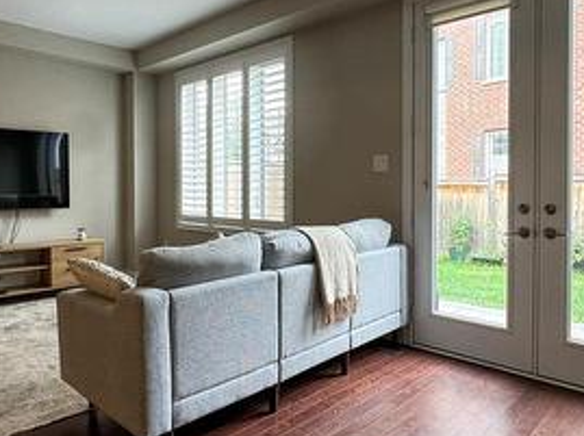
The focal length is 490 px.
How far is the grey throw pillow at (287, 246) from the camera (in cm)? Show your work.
Opposite edges: (262, 249), (313, 249)
Actual span: about 26.6 cm
Span in the image = 313 - 262 = 51 px
Distance = focal length * actual span / span in the image = 490 * 26.6 / 51 = 255.6 cm
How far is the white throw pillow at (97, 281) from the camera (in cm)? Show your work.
Opposite edges: (68, 259), (132, 288)
Actual span: about 30.9 cm
Span in the image = sqrt((132 - 68)^2 + (288 - 259)^2) = 70 px
Distance = focal length * actual span / span in the image = 490 * 30.9 / 70 = 216.3 cm
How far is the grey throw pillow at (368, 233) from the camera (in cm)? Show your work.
Opposite edges: (339, 226), (391, 226)
Actual span: about 34.1 cm
Span in the image = 391 - 339 = 52 px
Distance = focal length * actual span / span in the image = 490 * 34.1 / 52 = 321.3 cm
